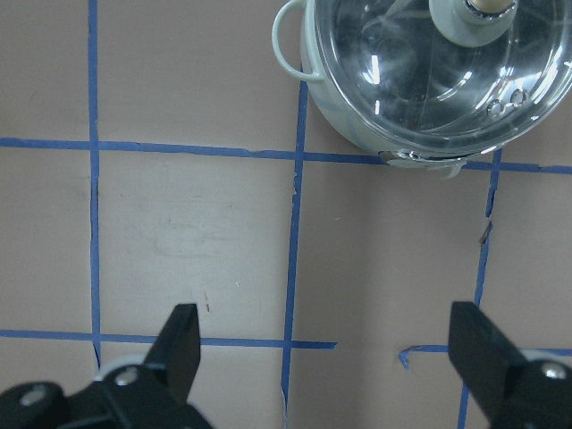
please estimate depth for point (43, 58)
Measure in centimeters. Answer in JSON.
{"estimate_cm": 46.9}
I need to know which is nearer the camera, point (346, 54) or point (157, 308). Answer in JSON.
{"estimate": "point (346, 54)"}
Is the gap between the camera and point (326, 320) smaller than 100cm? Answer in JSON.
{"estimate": true}
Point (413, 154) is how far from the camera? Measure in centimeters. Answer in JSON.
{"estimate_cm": 37.7}
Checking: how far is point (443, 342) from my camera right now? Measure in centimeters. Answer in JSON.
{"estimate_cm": 53.8}
